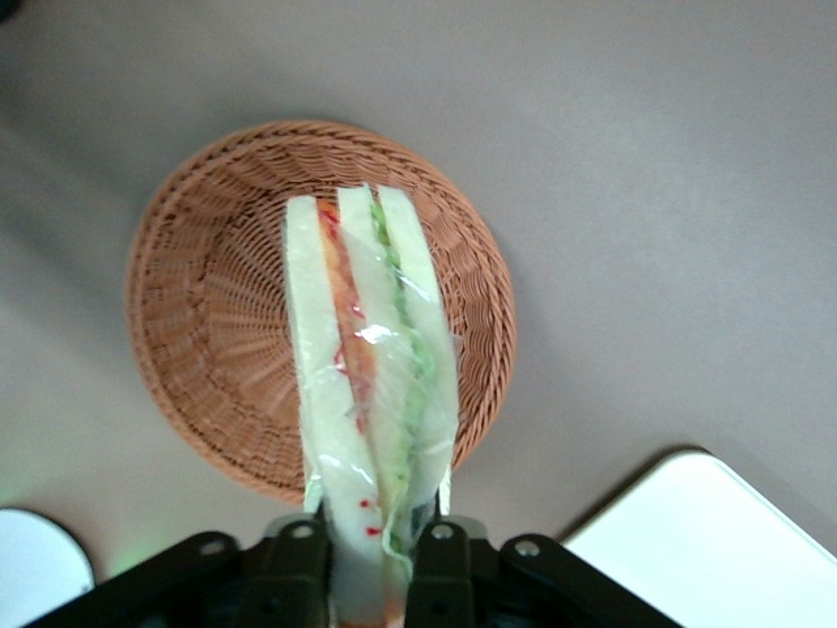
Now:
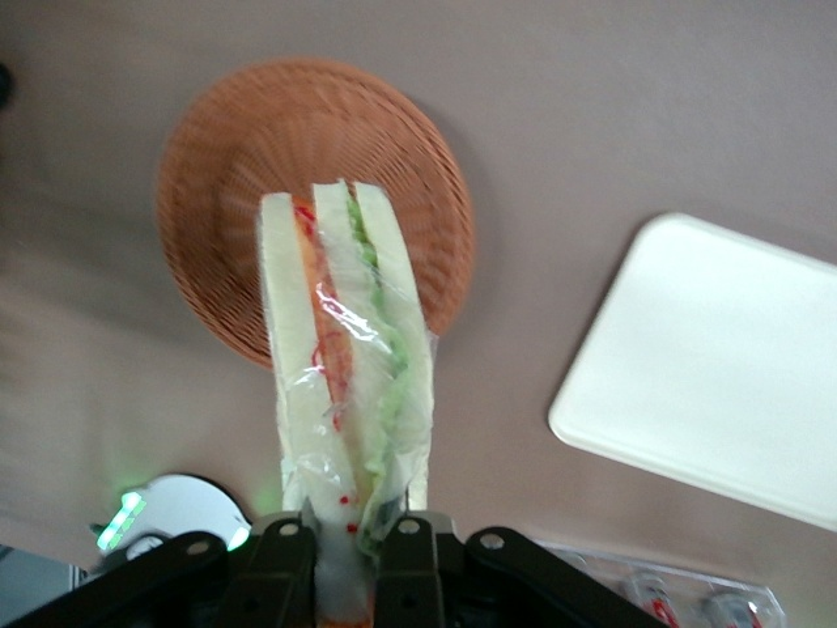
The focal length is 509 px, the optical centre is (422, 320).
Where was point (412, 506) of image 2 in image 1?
on the gripper
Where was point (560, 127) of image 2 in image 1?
[627, 315]
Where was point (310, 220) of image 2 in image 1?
moved
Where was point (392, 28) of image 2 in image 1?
[496, 140]
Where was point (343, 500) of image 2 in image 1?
moved
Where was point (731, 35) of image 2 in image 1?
[832, 301]
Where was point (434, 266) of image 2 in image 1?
hidden
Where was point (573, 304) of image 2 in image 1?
[563, 492]
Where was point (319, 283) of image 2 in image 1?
moved
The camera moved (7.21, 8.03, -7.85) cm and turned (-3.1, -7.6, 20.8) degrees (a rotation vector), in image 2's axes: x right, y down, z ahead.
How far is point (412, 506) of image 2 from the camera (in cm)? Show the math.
Match in image 1: it moves with the camera, so can't triangulate
Estimated depth ~ 13.1 cm
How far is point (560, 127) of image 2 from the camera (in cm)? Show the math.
Match in image 1: (627, 315)
Lens distortion: small
Corrected for the turn = (627, 315) rotated by (3.1, 7.6, -20.8) degrees = (689, 196)
Parallax in x = 689 - 560 = 129 px
Pixels from centre = 689 - 422 = 267 px
Depth = (focal length * move right - pixels from centre * move ahead) / parallax = (509 * 7.21 - 267 * (-7.85)) / 129 = (3669.89 - (-2095.95)) / 129 = 5765.84 / 129 = 44.7 cm
